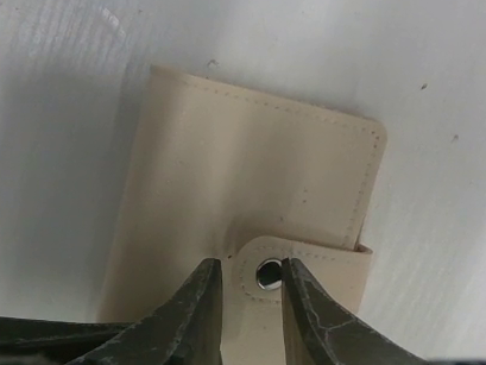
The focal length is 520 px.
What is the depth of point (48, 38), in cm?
15.7
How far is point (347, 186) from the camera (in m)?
0.156
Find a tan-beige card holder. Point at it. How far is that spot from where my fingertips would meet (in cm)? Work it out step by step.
Where the fingertips would meet: pixel (249, 267), depth ≈ 15.0 cm
Tan-beige card holder: pixel (252, 169), depth ≈ 15.2 cm
Forward = object depth - fingertip depth = 15.2 - 15.0 = 0.2 cm
Right of the fingertips ≈ 0.1 cm
Down from the fingertips ≈ -2.9 cm
Distance = √(forward² + right² + down²) = √(0.2² + 0.1² + (-2.9)²) = 2.9 cm
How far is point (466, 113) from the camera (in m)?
0.174
